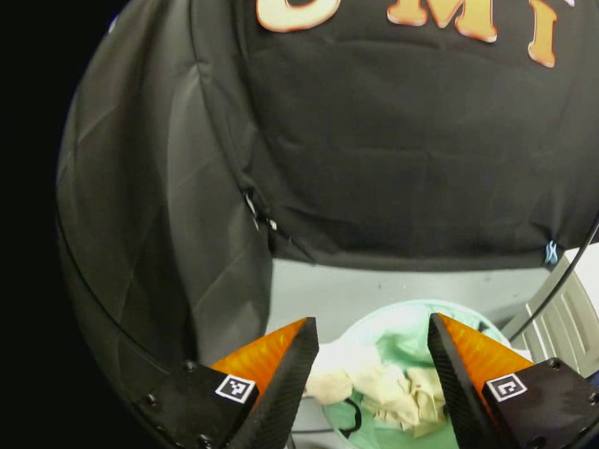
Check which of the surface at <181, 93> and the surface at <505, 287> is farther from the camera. surface at <505, 287>
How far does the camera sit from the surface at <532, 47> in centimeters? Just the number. 35.8
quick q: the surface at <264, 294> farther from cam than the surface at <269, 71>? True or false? True
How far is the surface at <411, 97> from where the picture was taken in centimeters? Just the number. 60.1
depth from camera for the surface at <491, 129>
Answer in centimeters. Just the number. 58.8
